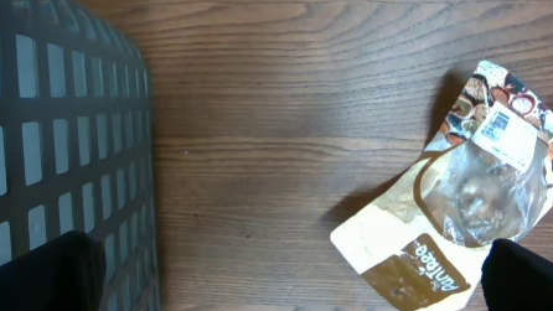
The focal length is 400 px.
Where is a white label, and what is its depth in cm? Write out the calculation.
Pixel: (506, 136)
Opposite edges: (483, 121), (532, 153)
Size in pixels = √((532 − 483)² + (153 − 121)²) = 59 px
True size ≈ 4.8 cm
Depth = focal length × true size / size in pixels = 400 × 4.8 / 59 = 32.5 cm
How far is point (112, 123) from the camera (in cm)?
25.5
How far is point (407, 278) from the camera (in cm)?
33.1
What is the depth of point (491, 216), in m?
0.328
